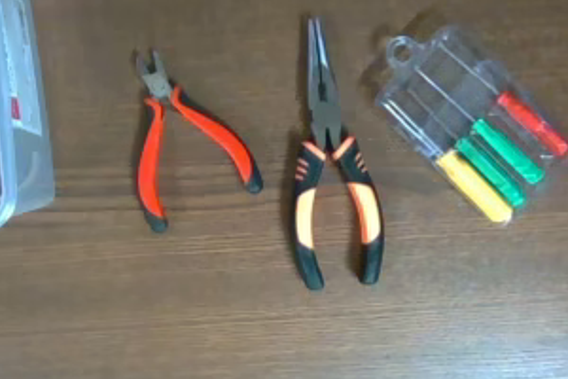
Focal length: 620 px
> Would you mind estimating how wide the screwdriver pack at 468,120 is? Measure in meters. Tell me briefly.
For the screwdriver pack at 468,120, the width is 0.077 meters.
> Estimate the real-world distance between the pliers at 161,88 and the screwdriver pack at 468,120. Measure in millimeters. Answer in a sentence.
The segment joining the pliers at 161,88 and the screwdriver pack at 468,120 has a length of 194 millimeters.
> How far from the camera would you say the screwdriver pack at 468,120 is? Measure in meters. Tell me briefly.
The screwdriver pack at 468,120 sits 0.388 meters from the camera.
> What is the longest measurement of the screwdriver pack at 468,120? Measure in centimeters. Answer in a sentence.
Measured along its longest side, the screwdriver pack at 468,120 is about 13.7 centimeters.
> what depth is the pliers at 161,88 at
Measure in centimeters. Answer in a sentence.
From the viewpoint of this photo, the pliers at 161,88 is 38.5 centimeters away.
